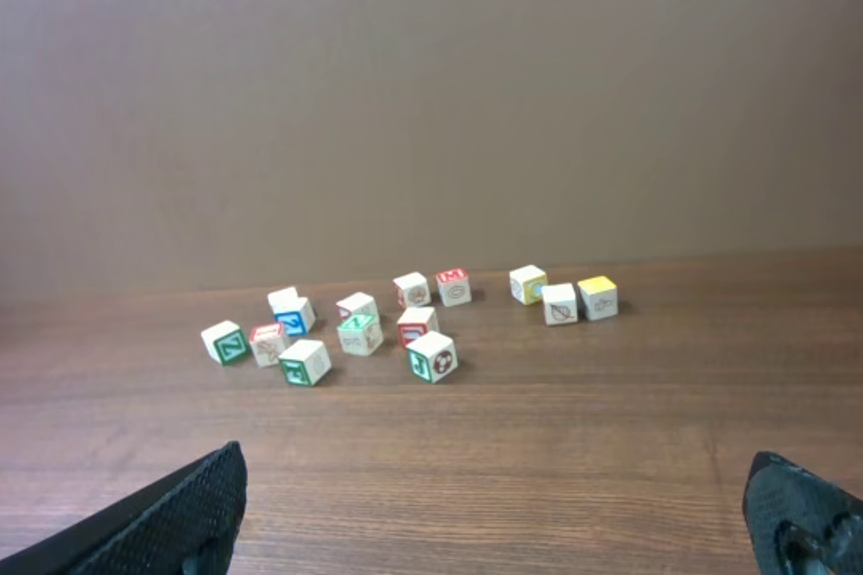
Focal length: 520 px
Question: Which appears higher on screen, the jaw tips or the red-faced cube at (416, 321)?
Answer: The red-faced cube at (416, 321)

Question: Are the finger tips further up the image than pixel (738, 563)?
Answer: Yes

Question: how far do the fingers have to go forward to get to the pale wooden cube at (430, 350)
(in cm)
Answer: 30.8 centimetres

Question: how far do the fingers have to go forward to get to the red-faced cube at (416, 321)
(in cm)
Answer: 35.9 centimetres

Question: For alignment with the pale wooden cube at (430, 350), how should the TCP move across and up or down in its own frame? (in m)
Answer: 0.057 metres left / 0.163 metres down

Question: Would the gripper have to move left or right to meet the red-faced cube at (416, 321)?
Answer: Left

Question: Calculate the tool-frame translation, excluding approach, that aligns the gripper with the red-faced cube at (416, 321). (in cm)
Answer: 7.7 centimetres left / 16.3 centimetres down

